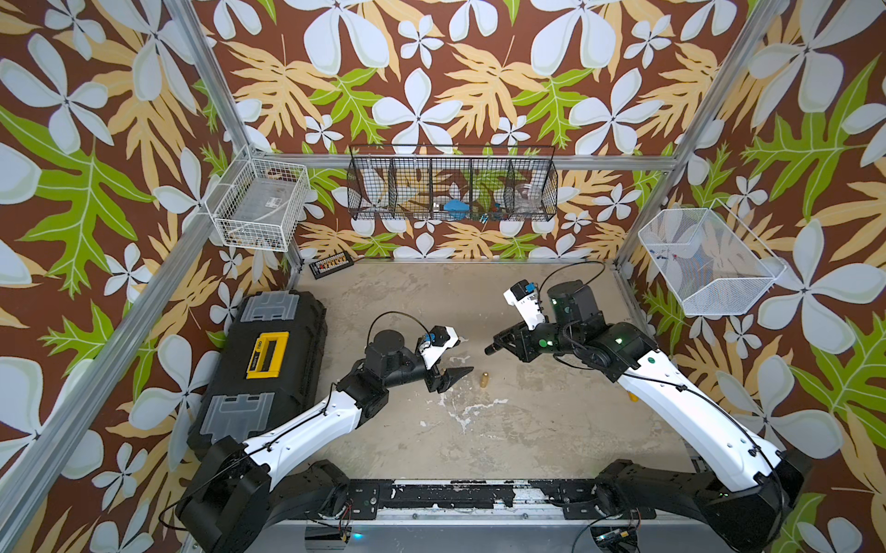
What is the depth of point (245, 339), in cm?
82.3
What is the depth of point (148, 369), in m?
0.626
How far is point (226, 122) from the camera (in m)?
0.850
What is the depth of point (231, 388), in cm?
74.4
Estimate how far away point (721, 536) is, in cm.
44.5
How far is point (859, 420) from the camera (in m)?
0.531
